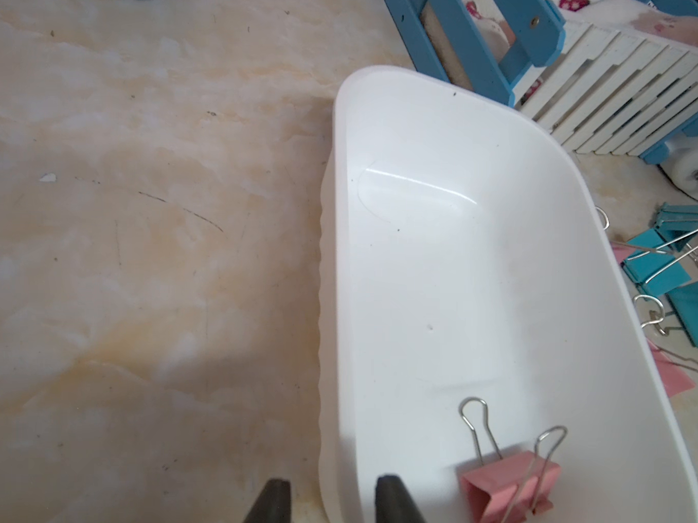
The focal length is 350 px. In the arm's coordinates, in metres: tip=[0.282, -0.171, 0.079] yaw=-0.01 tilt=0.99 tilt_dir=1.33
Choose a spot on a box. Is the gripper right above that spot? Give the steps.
Box: pixel (498, 275)
Spot straight below the gripper: (277, 496)
Error right in the image ≈ 0.148 m
Error up in the image ≈ 0.128 m
Image right, in the arm's axes = (cos(yaw), sin(yaw)) = (cos(-0.01), sin(-0.01)) = (1.000, -0.010)
Image up, in the arm's axes = (-sin(yaw), cos(yaw)) = (0.010, 1.000)
Move = error right × image right + error up × image up = 0.148 × (1.000, -0.010) + 0.128 × (0.010, 1.000) = (0.149, 0.127) m
Goal = tip + move = (0.282, -0.171) + (0.149, 0.127) = (0.431, -0.044) m
Distance to move = √(0.149² + 0.127²) = 0.196 m
Lined up (within 0.02 m)? 0.196 ≥ 0.02, so no
